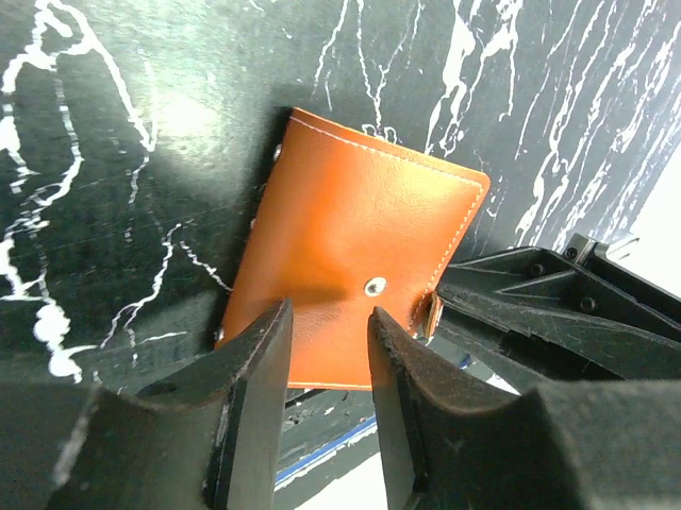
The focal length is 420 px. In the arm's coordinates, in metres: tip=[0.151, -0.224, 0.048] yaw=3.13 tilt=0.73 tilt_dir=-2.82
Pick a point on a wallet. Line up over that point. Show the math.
Wallet: pixel (363, 220)
Where the gripper would land: (317, 302)
Gap right in the picture ≈ 0.017 m
Gap up in the picture ≈ 0.030 m
Picture right, in the arm's axes = (cos(yaw), sin(yaw)) = (cos(3.13), sin(3.13)) = (-1.000, 0.012)
Picture up, in the arm's axes = (-sin(yaw), cos(yaw)) = (-0.012, -1.000)
Move = gap right · picture right + gap up · picture up = 0.017 · (-1.000, 0.012) + 0.030 · (-0.012, -1.000) = (-0.017, -0.030) m
New position = tip + move = (0.151, -0.224) + (-0.017, -0.030) = (0.134, -0.254) m
Distance to move = √((-0.017)² + (-0.030)²) = 0.034 m
Lined up before the move (within 0.02 m)? 0.034 ≥ 0.02, so no
